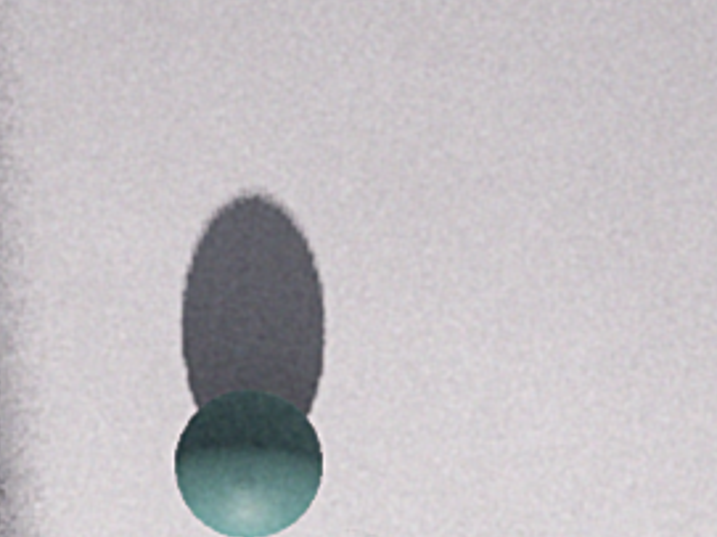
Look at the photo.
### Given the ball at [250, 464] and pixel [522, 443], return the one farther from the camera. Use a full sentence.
Comparing how far the ball at [250, 464] and pixel [522, 443] are from the camera, the farther is pixel [522, 443].

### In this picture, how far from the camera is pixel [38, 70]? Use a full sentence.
The camera depth at pixel [38, 70] is 21.4 centimetres.

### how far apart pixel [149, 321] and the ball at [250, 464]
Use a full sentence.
Going straight from pixel [149, 321] to the ball at [250, 464] covers 4.8 centimetres.

